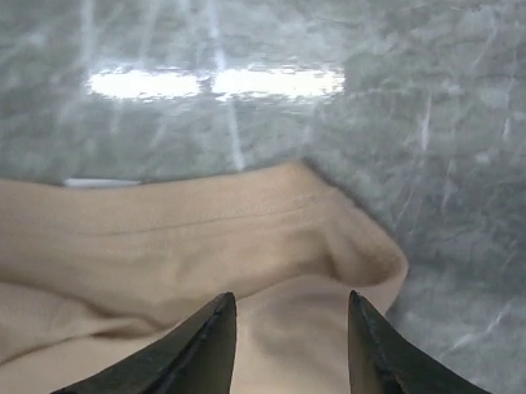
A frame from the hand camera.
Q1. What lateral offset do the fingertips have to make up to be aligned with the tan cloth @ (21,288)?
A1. It's 0.112 m to the left.

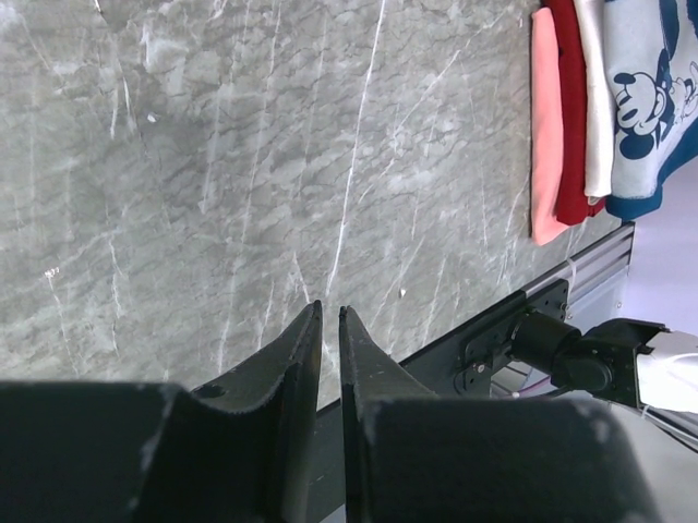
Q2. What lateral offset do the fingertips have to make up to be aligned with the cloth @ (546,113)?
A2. It's 0.195 m to the right.

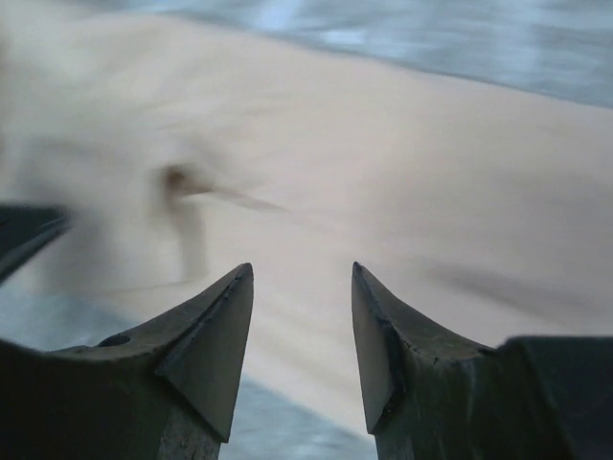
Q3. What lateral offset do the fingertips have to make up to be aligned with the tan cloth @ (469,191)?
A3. It's 0.091 m to the right.

